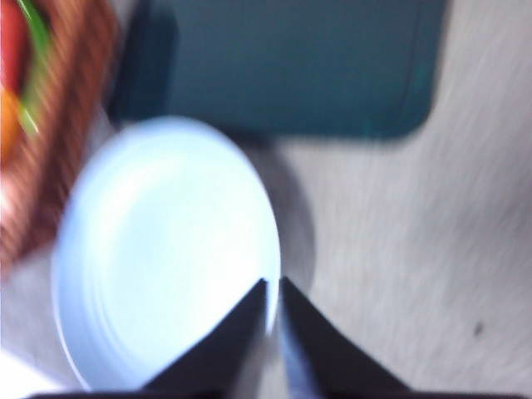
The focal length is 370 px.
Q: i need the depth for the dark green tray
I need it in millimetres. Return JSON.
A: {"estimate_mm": 225}
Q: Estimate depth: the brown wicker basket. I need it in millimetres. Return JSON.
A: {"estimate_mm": 288}
